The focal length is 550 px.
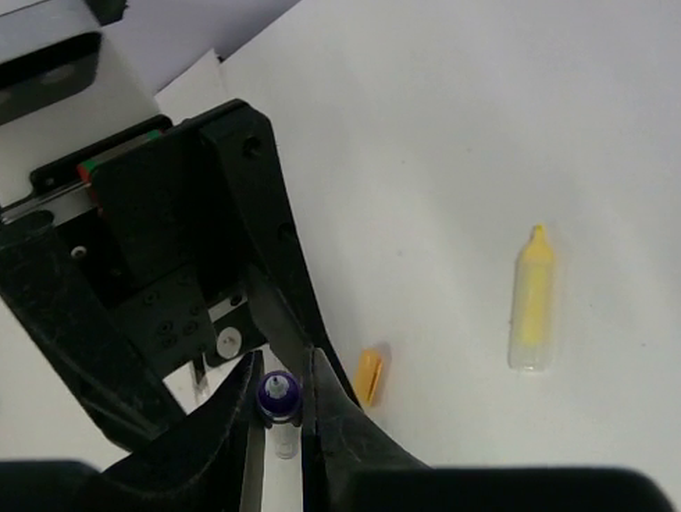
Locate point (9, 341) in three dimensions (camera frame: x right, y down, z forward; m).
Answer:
(-0.449, 0.115, 0.707)

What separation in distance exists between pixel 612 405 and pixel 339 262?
23.3 centimetres

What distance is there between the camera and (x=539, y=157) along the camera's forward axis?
0.420 metres

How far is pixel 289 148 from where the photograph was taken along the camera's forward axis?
553 millimetres

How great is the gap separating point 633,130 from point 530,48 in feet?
0.364

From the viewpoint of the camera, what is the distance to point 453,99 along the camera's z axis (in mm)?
474

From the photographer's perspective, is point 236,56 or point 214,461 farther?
point 236,56

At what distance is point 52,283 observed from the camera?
0.498ft

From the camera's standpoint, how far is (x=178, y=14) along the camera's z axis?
0.622 m

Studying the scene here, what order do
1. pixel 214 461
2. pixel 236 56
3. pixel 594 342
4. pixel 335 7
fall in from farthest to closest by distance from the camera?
1. pixel 236 56
2. pixel 335 7
3. pixel 594 342
4. pixel 214 461

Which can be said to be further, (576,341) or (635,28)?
(635,28)

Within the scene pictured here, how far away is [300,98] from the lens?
1.860 ft

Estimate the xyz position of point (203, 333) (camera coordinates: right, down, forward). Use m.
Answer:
(-0.055, 0.031, 0.218)

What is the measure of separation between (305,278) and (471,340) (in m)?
0.236

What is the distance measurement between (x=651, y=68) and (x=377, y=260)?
236 mm

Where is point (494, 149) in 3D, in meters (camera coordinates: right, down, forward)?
(0.119, -0.082, 0.440)

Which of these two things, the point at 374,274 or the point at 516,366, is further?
the point at 374,274

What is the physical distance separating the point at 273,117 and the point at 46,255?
0.453m

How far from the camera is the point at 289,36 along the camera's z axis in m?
0.605

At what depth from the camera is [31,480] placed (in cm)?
3.1

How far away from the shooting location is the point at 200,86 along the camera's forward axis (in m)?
0.658

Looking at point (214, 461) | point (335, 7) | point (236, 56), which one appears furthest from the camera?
point (236, 56)

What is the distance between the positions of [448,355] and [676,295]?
0.148m
